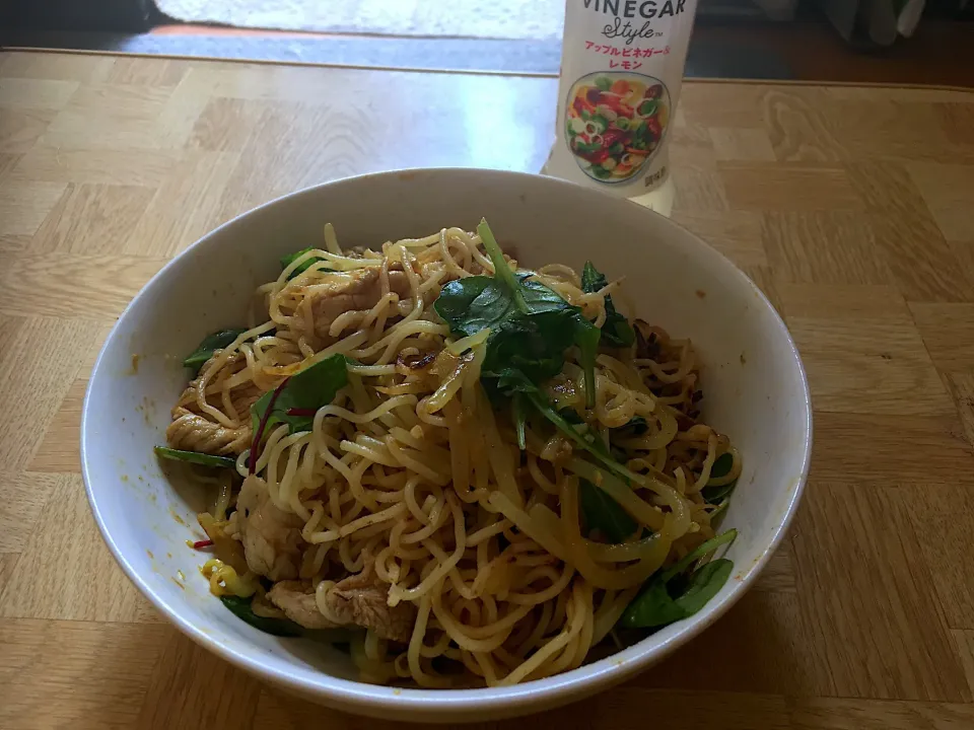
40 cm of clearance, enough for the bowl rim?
yes

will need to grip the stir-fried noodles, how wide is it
16.7 cm

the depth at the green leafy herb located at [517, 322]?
34.0 cm

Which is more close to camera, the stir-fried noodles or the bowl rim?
the bowl rim

